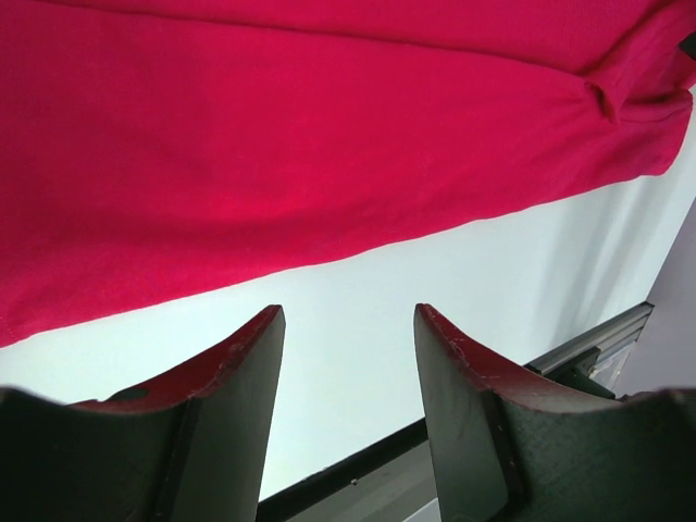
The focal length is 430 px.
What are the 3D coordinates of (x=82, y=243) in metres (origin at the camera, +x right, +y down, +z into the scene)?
(-0.108, -0.005, 0.169)

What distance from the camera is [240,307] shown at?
23.0cm

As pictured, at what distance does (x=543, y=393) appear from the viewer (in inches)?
2.84

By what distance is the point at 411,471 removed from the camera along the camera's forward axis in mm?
431

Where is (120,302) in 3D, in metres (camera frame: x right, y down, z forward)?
(-0.102, 0.020, 0.187)

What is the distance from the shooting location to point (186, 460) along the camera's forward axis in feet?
0.210

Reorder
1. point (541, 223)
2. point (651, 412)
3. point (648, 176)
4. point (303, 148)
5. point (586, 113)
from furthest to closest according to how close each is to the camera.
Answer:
point (648, 176)
point (541, 223)
point (586, 113)
point (303, 148)
point (651, 412)

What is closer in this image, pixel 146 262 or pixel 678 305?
pixel 146 262

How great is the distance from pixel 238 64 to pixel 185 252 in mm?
86

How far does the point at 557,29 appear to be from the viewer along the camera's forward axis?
283mm

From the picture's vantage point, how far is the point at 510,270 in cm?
39.0

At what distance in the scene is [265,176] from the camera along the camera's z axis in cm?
20.4

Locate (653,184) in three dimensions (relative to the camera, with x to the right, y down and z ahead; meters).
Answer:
(0.371, -0.088, 0.517)

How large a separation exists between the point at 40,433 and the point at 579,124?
39.5 cm

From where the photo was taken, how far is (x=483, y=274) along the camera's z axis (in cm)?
36.4

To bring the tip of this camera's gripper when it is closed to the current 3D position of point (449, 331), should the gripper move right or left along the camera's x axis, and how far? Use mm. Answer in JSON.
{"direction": "right", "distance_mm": 28}

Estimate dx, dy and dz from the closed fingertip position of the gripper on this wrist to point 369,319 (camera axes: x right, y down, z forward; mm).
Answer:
(15, 26, 148)

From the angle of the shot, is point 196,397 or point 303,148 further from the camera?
point 303,148

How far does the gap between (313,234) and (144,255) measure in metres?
0.086

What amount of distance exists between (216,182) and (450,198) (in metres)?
0.161

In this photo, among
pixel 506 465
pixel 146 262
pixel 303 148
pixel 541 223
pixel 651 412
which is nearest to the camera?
pixel 651 412

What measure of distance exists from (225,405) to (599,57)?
1.218ft

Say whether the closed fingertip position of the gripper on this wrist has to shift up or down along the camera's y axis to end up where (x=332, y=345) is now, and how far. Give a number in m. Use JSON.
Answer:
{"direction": "down", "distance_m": 0.042}

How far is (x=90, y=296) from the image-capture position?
17.9 centimetres

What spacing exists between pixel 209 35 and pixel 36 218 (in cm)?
9.5

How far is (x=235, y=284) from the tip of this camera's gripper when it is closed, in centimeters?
8.9

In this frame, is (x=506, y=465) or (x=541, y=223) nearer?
(x=506, y=465)
